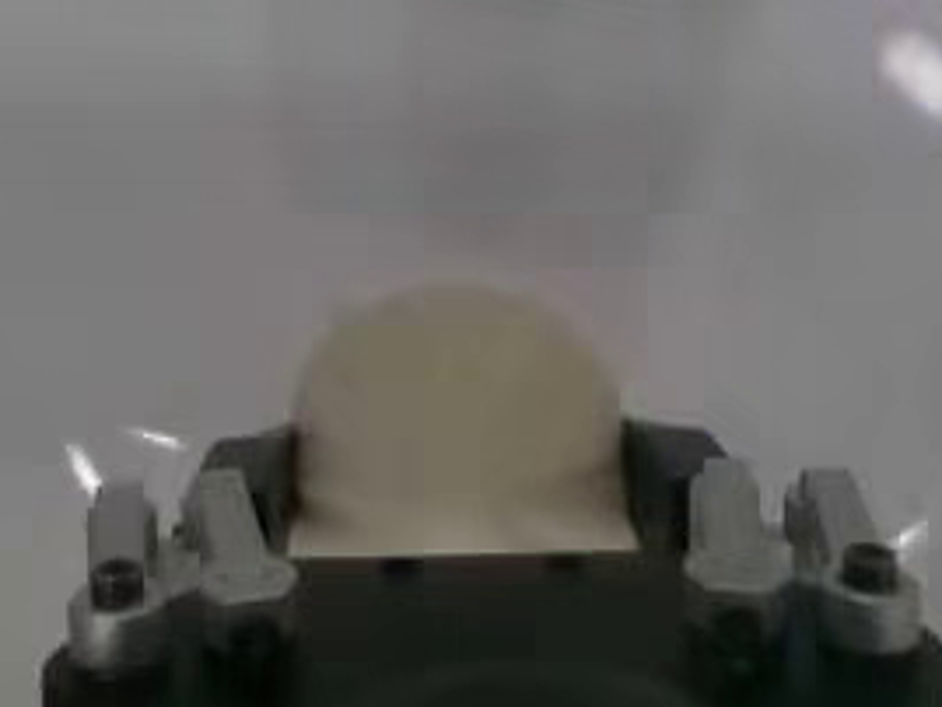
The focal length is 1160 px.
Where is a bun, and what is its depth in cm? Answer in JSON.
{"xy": [456, 411], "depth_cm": 22.1}
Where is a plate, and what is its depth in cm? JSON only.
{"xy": [358, 33], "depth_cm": 29.3}
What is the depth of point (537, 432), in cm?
22.0
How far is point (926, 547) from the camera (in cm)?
29.2
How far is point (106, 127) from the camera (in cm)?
28.9
